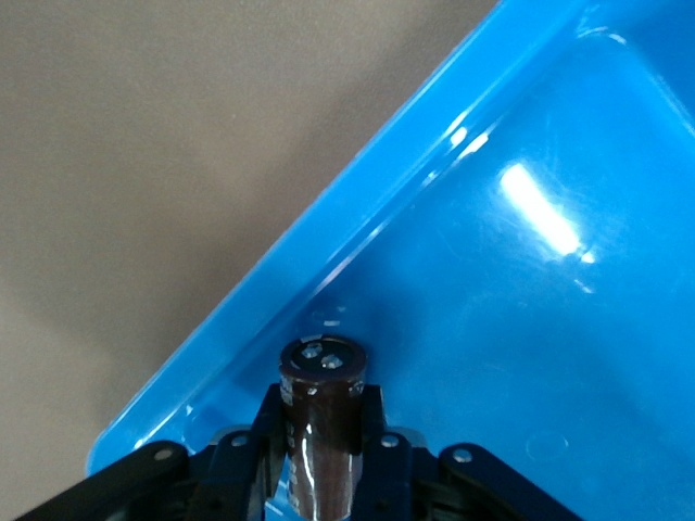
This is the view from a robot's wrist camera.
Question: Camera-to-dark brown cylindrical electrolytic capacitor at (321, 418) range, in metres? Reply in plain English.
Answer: Its depth is about 0.133 meters.

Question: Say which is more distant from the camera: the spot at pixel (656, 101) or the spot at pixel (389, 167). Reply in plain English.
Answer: The spot at pixel (656, 101) is the more distant one.

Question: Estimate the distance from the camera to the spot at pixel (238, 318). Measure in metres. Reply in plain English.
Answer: The spot at pixel (238, 318) sits about 0.119 meters away.

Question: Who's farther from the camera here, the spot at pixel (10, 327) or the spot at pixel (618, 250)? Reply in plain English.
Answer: Probably the spot at pixel (10, 327).

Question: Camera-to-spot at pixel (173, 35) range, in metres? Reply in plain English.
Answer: Estimated at 0.127 meters.

